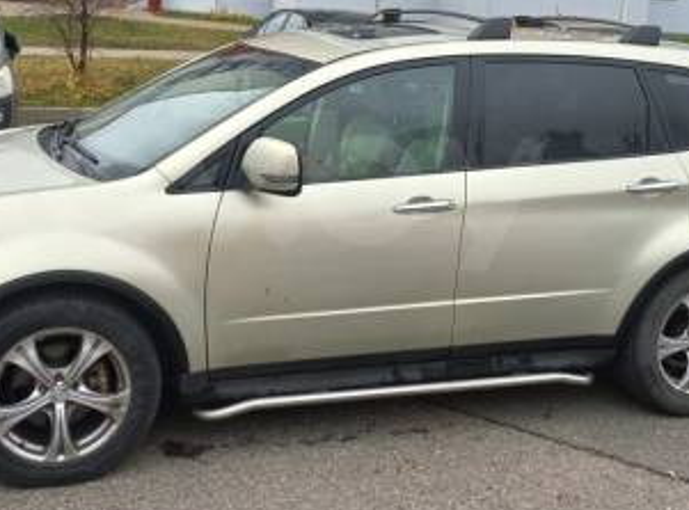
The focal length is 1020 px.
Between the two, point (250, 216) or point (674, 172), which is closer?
point (250, 216)

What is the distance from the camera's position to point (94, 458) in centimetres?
366

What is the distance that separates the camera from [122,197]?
3.59 m

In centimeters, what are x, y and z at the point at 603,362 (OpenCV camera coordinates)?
(110, 45, 445)

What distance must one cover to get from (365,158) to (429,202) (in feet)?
0.97

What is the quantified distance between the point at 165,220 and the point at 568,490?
1.78 metres

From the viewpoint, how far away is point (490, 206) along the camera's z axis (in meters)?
4.03

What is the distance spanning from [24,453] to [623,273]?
247 centimetres

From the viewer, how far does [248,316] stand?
12.3 feet

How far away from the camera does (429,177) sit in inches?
156

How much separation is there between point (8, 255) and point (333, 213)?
3.83 ft

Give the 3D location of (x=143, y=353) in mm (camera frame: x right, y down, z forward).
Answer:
(-715, 347, 3618)

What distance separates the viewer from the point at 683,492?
3.91m

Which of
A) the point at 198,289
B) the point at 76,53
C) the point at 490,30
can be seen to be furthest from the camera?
the point at 76,53

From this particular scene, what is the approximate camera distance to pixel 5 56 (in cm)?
916

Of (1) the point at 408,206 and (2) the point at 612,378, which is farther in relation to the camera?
(2) the point at 612,378

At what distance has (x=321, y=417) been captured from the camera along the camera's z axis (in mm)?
4359

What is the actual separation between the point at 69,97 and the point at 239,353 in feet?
30.9

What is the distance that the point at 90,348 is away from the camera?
11.7ft

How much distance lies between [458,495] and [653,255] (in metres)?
1.35

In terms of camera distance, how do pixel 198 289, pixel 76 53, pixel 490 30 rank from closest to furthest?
1. pixel 198 289
2. pixel 490 30
3. pixel 76 53

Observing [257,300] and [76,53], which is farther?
[76,53]

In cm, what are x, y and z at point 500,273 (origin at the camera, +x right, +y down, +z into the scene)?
(61, 7, 409)
